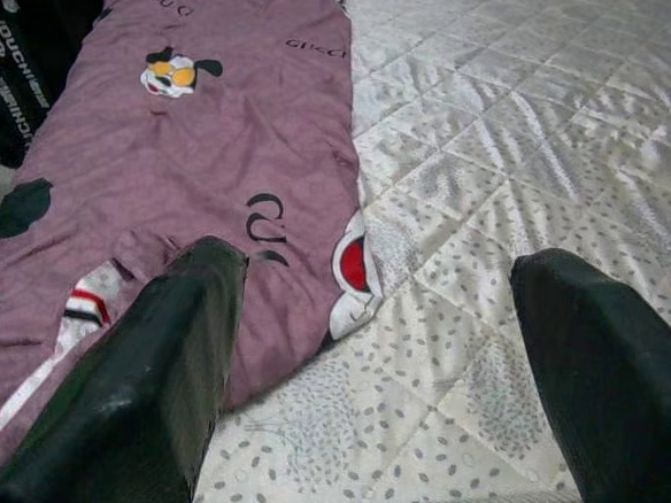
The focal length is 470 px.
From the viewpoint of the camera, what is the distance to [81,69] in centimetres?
71.5

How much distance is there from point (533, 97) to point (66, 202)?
628 millimetres

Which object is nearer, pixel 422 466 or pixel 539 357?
pixel 539 357

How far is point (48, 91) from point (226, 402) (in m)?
1.065

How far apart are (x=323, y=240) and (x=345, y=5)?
0.629 meters

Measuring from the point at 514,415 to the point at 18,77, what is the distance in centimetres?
121.2

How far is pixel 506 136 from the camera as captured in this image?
2.017ft

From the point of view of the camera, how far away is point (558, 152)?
0.592m

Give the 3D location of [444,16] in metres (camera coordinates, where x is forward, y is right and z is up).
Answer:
(0.851, 0.200, 0.433)

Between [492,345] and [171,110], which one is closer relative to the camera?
[492,345]

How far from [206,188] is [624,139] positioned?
0.535m

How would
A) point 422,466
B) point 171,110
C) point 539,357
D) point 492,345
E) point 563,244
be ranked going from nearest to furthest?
1. point 539,357
2. point 422,466
3. point 492,345
4. point 563,244
5. point 171,110

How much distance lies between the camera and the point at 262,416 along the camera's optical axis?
1.250 feet

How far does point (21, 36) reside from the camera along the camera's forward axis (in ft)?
3.351

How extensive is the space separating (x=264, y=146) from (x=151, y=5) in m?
0.481

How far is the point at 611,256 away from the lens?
18.92 inches

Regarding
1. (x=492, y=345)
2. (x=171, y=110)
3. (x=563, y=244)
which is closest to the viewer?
(x=492, y=345)

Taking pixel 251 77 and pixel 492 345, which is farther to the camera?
pixel 251 77

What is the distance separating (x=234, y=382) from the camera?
363 millimetres

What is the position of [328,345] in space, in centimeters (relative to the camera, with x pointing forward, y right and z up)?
(41.5, -0.7, -8.2)

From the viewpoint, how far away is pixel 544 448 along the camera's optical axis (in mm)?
360

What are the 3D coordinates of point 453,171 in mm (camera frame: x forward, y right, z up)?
(570, 144, 97)

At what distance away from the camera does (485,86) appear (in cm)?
69.6
